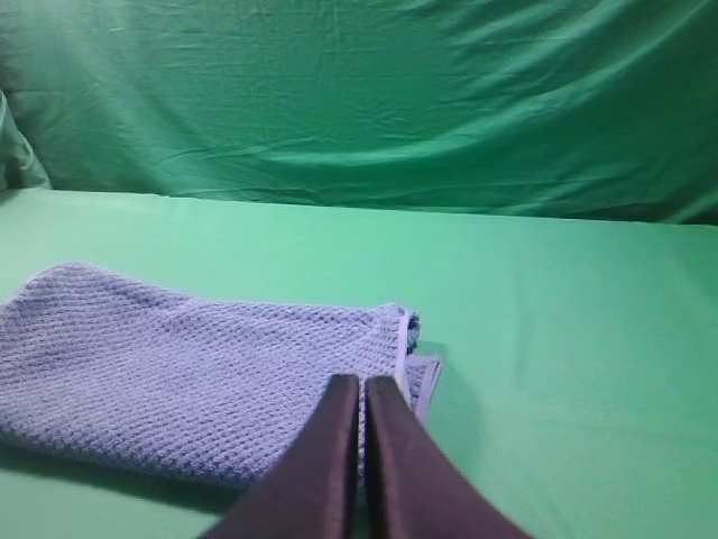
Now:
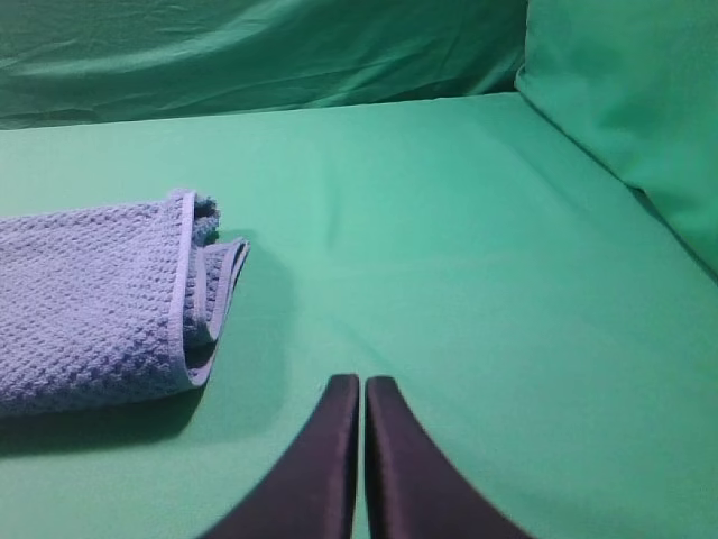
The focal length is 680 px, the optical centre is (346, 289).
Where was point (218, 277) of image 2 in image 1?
[417, 395]
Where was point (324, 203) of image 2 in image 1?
[513, 326]
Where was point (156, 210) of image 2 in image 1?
[371, 319]
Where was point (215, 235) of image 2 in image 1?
[414, 345]
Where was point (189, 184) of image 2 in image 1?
[396, 288]
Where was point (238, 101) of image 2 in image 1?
[441, 199]
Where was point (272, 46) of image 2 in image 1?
[480, 157]
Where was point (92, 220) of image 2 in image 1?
[321, 318]
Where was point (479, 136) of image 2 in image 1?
[670, 273]
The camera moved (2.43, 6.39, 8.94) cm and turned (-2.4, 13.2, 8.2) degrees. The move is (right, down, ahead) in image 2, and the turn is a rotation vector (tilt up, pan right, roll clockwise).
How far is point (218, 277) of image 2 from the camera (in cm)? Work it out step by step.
Match in image 1: (417, 395)
Lens distortion: small
Without the rotation = (417, 395) rotated by (2.4, -13.2, -8.2) degrees = (273, 366)
Shift in y = 366 − 277 = 89 px
Pixels from centre = 366 − 289 = 77 px
Depth = (focal length × move down − pixels from centre × move ahead) / shift = (680 × 6.39 − 77 × 8.94) / 89 = (4345.2 − 688.38) / 89 = 3656.82 / 89 = 41.1 cm
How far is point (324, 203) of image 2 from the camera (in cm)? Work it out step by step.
Match in image 1: (513, 326)
Lens distortion: small
Without the rotation = (513, 326) rotated by (2.4, -13.2, -8.2) degrees = (355, 284)
Shift in y = 284 − 203 = 81 px
Pixels from centre = 284 − 289 = -5 px
Depth = (focal length × move down − pixels from centre × move ahead) / shift = (680 × 6.39 − (-5) × 8.94) / 81 = (4345.2 − (-44.7)) / 81 = 4389.9 / 81 = 54.2 cm
